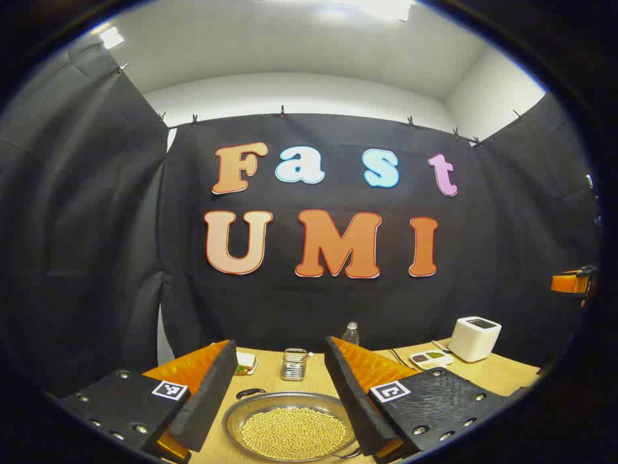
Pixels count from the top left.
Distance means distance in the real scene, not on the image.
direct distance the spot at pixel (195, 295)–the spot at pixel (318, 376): 680 millimetres
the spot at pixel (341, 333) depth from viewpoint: 849 millimetres
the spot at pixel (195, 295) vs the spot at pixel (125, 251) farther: the spot at pixel (195, 295)
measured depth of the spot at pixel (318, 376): 559 millimetres
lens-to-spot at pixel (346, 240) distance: 899 millimetres
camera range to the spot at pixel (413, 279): 815 millimetres
